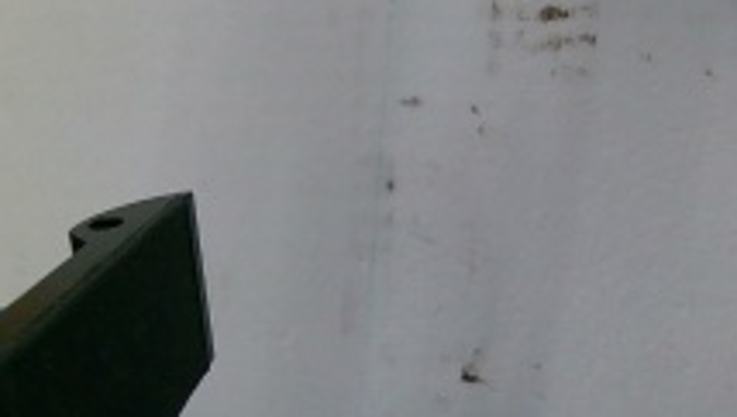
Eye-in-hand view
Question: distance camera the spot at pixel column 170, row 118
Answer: 298 millimeters

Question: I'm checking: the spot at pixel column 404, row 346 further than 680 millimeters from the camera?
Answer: no

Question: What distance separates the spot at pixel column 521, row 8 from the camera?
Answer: 267 millimeters

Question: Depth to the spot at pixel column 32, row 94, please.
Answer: 311 millimeters

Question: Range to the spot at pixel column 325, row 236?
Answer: 283 millimeters

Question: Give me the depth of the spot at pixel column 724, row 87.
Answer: 250 millimeters

